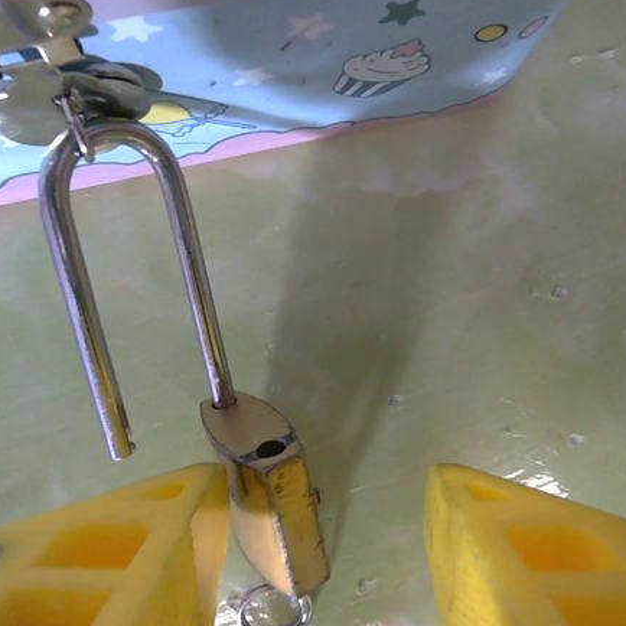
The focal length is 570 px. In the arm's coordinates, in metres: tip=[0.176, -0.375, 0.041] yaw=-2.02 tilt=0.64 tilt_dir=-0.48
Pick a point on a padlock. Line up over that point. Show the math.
Padlock: pixel (273, 502)
Spot straight below the gripper: (322, 435)
Offset right in the image ≈ -0.008 m
Offset up in the image ≈ -0.006 m
Image right, in the arm's axes = (cos(yaw), sin(yaw)) = (cos(-2.02), sin(-2.02)) = (-0.434, -0.901)
Image up, in the arm's axes = (-sin(yaw), cos(yaw)) = (0.901, -0.434)
Move = offset right × image right + offset up × image up = -0.008 × (-0.434, -0.901) + (-0.006) × (0.901, -0.434) = (-0.002, 0.010) m
Goal = tip + move = (0.176, -0.375) + (-0.002, 0.010) = (0.174, -0.365) m
Length of the move = √((-0.002)² + 0.010²) = 0.010 m
Lined up to begin with (within 0.02 m)? 0.010 < 0.02, so yes
